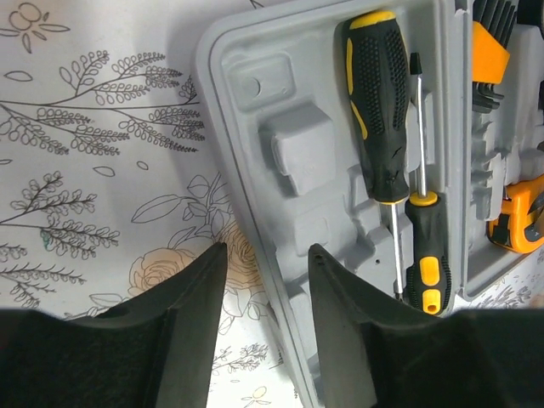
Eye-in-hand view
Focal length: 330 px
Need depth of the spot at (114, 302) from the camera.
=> 0.134 m.
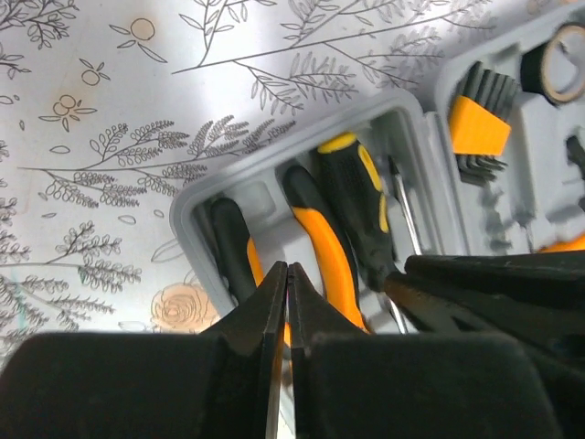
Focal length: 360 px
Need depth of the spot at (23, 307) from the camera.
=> 0.148 m.
